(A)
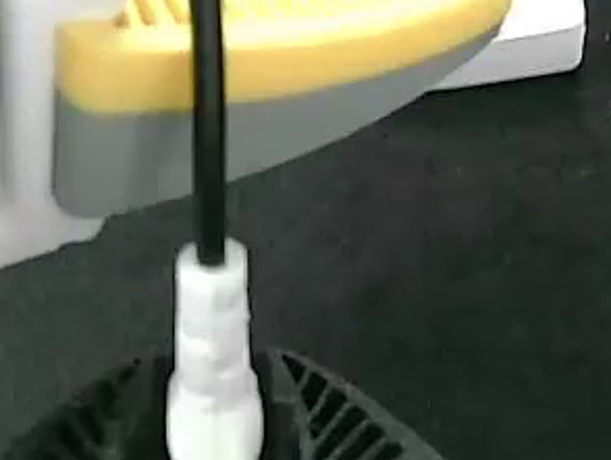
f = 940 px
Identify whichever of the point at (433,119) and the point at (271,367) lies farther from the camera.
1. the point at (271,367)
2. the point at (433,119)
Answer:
2. the point at (433,119)
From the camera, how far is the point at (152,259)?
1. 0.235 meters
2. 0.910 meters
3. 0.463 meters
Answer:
1. 0.235 meters
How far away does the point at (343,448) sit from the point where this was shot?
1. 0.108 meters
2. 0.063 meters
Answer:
1. 0.108 meters
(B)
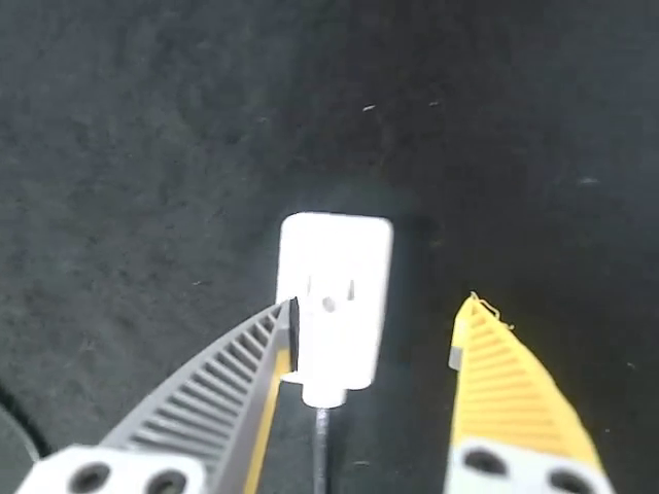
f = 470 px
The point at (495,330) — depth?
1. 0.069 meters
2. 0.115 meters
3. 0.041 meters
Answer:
2. 0.115 meters
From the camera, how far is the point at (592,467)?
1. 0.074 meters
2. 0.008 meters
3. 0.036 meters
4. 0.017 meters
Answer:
1. 0.074 meters
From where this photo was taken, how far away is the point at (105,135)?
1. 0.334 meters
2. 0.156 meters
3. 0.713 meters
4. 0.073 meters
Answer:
2. 0.156 meters
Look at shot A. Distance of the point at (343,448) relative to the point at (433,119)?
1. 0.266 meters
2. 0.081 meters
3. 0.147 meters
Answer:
3. 0.147 meters
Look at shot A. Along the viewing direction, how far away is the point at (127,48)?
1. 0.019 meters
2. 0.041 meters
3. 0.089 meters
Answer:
3. 0.089 meters
